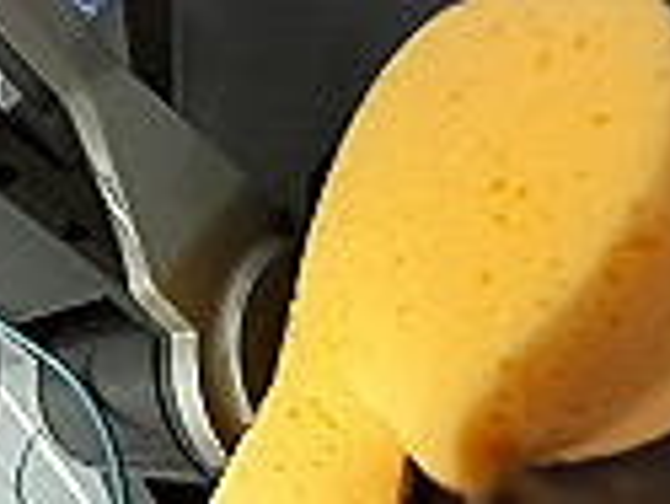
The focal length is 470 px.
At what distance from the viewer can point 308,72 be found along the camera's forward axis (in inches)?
11.51

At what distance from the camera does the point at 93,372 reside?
225 mm

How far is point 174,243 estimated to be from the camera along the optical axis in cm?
18.5

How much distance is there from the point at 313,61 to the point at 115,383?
0.685 feet

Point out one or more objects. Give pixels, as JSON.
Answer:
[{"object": "orange sponge", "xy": [554, 254]}]

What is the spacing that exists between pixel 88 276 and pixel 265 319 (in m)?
0.069

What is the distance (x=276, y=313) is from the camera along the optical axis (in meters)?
0.201

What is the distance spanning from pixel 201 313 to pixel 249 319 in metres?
0.019

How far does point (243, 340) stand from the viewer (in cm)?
18.8

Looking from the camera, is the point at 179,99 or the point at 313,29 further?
the point at 179,99

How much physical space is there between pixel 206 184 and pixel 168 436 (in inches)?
4.18

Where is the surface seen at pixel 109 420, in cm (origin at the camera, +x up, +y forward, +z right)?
(-7.8, 22.1, -10.4)

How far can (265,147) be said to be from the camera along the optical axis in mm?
317

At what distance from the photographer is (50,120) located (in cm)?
18.8

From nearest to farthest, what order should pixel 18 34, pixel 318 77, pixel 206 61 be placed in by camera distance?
pixel 18 34 → pixel 318 77 → pixel 206 61

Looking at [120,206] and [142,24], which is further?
[142,24]

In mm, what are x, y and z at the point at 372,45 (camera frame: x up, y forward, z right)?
(110, 249, 20)

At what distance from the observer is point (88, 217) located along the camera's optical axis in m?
0.183
